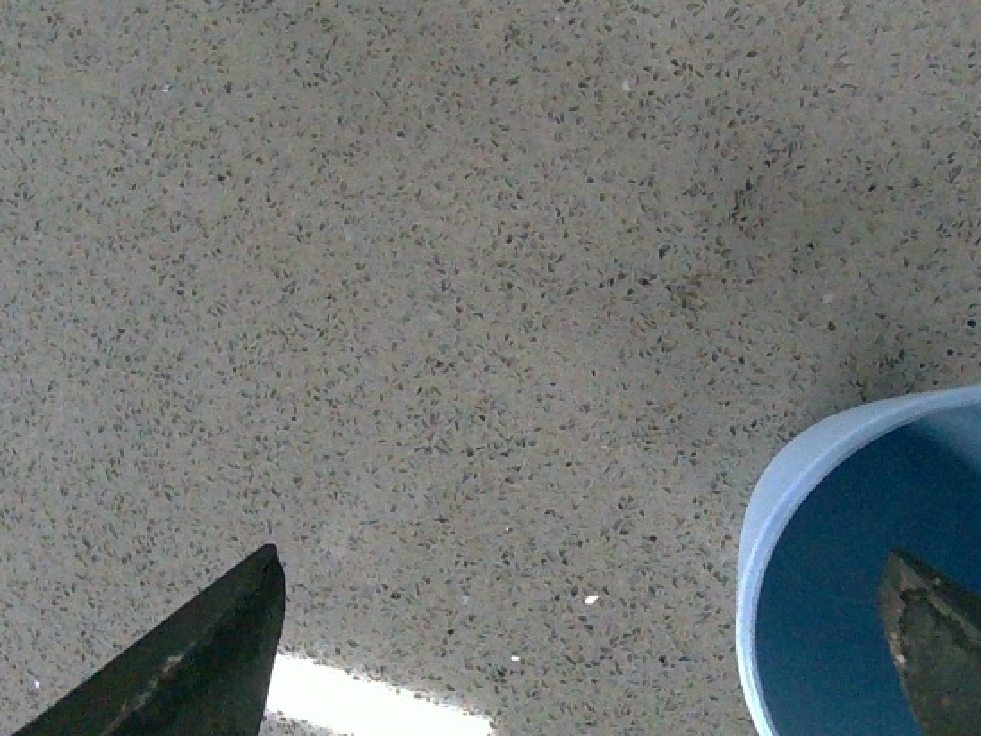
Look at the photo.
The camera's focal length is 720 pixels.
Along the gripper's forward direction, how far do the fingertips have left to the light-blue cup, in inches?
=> 3.2 in
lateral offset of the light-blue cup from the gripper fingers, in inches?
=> 4.5 in right
